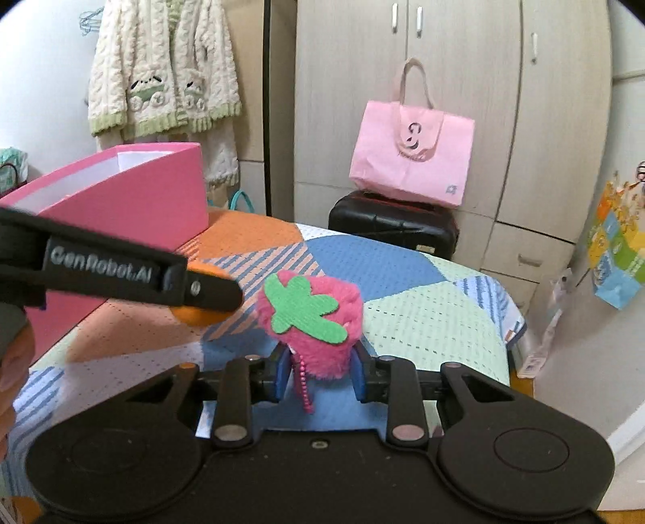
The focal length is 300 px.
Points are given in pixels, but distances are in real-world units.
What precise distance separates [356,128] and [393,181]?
0.807 ft

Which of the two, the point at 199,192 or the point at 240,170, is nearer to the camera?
the point at 199,192

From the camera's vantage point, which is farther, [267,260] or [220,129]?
[220,129]

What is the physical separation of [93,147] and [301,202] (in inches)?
43.50

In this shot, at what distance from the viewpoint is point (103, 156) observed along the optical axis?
1.115 feet

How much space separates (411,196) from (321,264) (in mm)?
575

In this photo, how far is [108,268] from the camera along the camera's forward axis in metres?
0.063

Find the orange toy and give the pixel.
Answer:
(198,317)

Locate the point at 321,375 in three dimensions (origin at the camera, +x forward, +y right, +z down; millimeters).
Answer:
(135, 1, 44)

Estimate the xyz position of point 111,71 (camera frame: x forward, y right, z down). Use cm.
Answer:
(55.1, -59.5, -59.7)

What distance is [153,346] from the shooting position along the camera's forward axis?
19.8 cm

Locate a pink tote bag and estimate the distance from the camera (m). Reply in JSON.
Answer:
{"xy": [411, 157], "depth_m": 0.732}

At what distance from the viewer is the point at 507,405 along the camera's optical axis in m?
0.058

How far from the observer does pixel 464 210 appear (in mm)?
877

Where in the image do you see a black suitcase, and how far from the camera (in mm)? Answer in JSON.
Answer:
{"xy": [393, 226], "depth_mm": 756}

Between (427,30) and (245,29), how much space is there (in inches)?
27.02

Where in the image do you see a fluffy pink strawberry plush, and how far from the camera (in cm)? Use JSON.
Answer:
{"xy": [313, 323], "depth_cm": 13.3}

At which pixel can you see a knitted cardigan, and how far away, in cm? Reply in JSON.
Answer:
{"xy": [161, 69], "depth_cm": 67.3}

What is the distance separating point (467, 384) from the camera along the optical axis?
79mm

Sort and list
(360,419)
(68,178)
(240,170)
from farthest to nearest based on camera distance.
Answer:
(240,170)
(68,178)
(360,419)

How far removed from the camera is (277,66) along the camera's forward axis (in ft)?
3.124

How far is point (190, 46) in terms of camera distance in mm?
734
